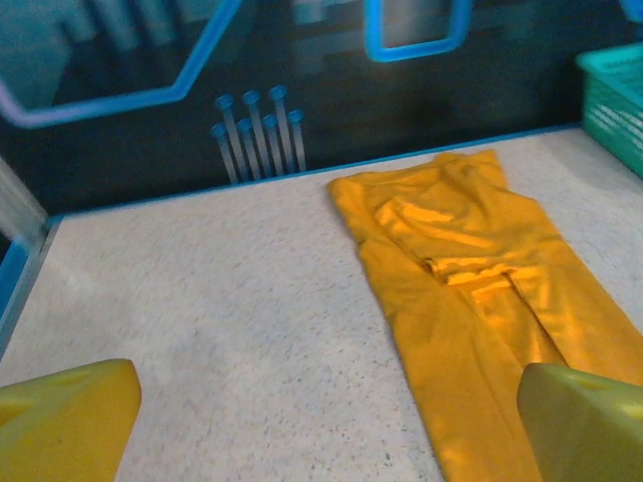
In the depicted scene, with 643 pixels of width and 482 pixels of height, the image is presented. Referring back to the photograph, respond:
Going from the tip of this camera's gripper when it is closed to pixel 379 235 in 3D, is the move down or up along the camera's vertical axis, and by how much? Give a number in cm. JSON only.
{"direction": "up", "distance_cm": 4.0}

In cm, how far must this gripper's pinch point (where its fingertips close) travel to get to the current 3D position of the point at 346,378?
30.5

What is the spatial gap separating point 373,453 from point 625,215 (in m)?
0.430

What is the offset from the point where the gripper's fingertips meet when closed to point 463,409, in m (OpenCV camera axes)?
(0.125, 0.116, 0.252)

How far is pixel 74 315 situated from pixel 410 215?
42.6 cm

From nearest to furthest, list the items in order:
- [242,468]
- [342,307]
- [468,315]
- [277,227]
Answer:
1. [242,468]
2. [468,315]
3. [342,307]
4. [277,227]

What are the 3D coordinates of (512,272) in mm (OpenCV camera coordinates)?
(213, 36, 433)

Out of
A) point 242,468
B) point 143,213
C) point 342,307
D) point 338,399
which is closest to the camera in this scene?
point 242,468

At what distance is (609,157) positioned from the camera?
566 millimetres

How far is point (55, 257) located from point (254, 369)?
1.136 ft

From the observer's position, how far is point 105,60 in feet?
1.541

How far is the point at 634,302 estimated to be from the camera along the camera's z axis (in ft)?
1.327

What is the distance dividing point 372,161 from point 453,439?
419 mm

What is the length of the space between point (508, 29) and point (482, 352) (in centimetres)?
43.5

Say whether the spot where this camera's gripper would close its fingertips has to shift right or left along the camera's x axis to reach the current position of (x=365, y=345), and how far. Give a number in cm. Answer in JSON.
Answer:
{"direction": "right", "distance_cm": 4.4}

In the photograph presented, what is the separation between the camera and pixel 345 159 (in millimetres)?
631

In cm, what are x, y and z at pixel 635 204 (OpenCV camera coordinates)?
(40.5, -4.7, 49.9)

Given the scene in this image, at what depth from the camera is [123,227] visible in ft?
1.846

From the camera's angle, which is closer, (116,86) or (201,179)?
(116,86)

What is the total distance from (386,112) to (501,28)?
186mm

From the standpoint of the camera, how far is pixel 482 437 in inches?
12.91

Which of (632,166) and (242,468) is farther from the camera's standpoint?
(632,166)

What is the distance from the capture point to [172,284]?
0.480 metres

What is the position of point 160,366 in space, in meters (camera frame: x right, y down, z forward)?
(-0.169, 0.132, 0.408)

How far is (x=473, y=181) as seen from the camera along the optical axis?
1.699 feet

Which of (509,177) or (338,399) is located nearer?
(338,399)

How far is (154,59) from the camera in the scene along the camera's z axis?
47.8 cm
